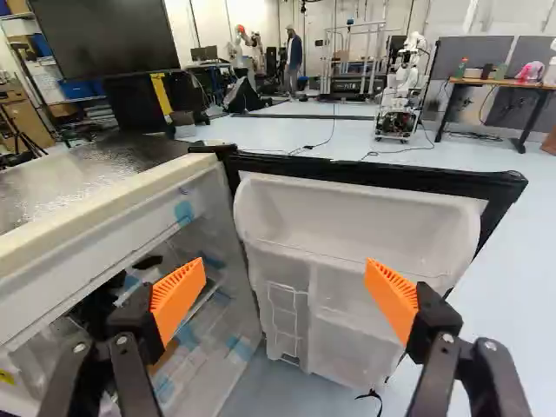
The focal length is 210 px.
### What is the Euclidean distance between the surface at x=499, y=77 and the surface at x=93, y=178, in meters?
roughly 3.772m

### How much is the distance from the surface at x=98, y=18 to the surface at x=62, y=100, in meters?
roughly 1.642m

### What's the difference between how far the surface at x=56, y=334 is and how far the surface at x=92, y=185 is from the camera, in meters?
roughly 0.158m

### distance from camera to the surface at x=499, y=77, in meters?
roughly 2.321m

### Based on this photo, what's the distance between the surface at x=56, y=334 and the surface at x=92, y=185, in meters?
roughly 0.441m

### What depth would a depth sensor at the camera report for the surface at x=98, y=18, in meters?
roughly 2.161m

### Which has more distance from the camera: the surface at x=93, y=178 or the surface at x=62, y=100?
the surface at x=62, y=100

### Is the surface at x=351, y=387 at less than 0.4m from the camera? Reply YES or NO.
NO

